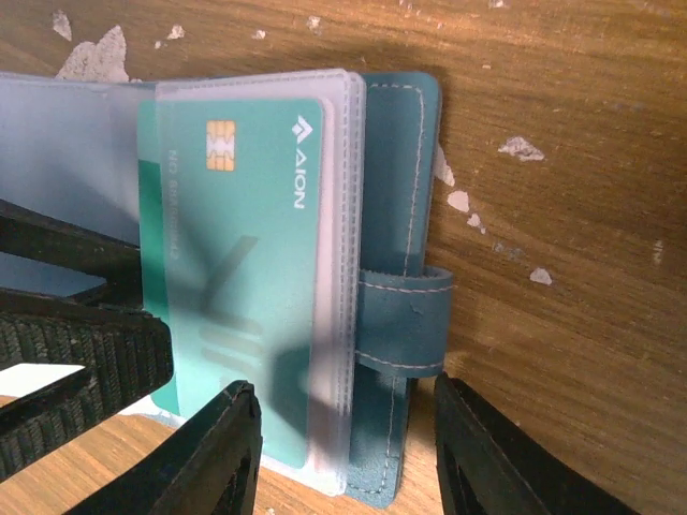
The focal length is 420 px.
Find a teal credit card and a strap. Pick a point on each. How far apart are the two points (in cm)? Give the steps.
Teal credit card: pixel (230, 166), depth ≈ 9.3 cm
Strap: pixel (404, 311), depth ≈ 8.6 cm
Offset across the image ≈ 4.9 cm
Depth offset = 9.3 - 8.6 = 0.7 cm
Distance = sqrt(offset across the image^2 + depth offset^2) = sqrt(4.9^2 + 0.7^2) = 4.9 cm
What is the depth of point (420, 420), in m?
0.10
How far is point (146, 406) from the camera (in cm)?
12.6
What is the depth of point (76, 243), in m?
0.11
